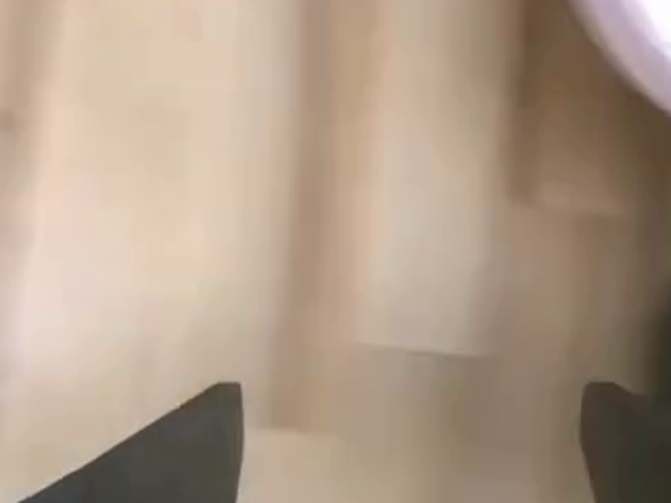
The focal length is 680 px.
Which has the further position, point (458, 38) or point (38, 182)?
point (458, 38)

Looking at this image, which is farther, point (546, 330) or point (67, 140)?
point (546, 330)

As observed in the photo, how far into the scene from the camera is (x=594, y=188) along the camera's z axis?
22.1cm

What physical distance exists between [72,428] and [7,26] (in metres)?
0.108

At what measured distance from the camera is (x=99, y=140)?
0.618 feet

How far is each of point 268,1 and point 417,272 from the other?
9.1cm

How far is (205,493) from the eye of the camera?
0.084m

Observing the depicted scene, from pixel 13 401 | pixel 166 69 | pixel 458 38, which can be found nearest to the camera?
pixel 13 401

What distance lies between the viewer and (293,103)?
20.3 centimetres

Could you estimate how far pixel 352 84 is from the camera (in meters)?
0.207

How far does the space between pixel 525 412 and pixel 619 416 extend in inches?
4.61

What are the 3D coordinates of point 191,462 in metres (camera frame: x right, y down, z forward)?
(-0.017, 0.025, 0.078)

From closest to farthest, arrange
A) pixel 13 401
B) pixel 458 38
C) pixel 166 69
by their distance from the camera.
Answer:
pixel 13 401 < pixel 166 69 < pixel 458 38

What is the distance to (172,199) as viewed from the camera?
190 millimetres

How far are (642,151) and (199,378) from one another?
6.39 inches

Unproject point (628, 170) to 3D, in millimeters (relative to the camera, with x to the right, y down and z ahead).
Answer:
(98, -27, 225)

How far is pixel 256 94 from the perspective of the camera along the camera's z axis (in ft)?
0.657

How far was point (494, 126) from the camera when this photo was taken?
21.6cm

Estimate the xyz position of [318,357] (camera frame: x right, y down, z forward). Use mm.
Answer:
(-5, 30, 193)

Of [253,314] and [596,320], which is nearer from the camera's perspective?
[253,314]

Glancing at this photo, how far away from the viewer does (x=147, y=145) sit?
19.1cm

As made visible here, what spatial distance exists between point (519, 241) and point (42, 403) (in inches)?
5.68

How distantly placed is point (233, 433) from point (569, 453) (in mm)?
145
